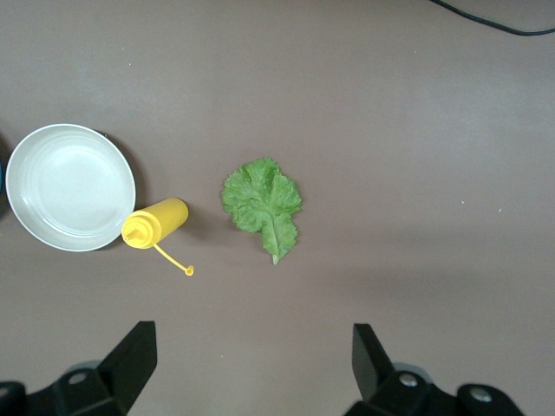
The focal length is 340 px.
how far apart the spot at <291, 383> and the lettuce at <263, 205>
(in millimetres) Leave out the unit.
333
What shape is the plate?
Round
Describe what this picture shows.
A white plate, a yellow squeeze bottle and a green leaf lie on a plain greyish surface, with black gripper parts at the bottom edge and a dark cable at the top right.
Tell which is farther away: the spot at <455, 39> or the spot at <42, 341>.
spot at <42, 341>
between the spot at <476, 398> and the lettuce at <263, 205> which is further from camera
lettuce at <263, 205>
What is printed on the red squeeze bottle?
The squeeze bottle is yellow, not red, and no printing can be seen on it.
